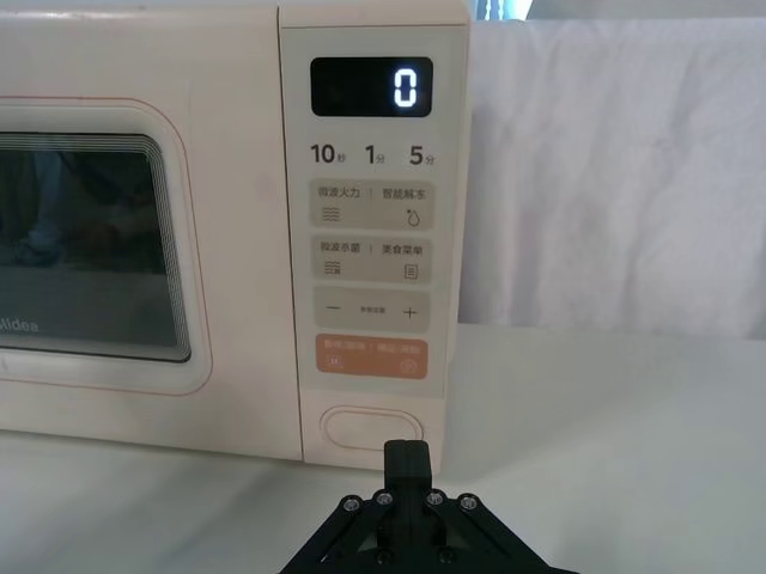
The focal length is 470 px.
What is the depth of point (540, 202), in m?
0.535
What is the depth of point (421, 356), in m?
0.247
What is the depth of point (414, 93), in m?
0.203
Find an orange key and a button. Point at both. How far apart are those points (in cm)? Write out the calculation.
Orange key: at (370, 358), depth: about 25.1 cm
Button: at (370, 428), depth: about 26.8 cm
Offset across the image: about 4.3 cm
Depth offset = 26.8 - 25.1 = 1.7 cm
Distance = sqrt(offset across the image^2 + depth offset^2) = sqrt(4.3^2 + 1.7^2) = 4.6 cm
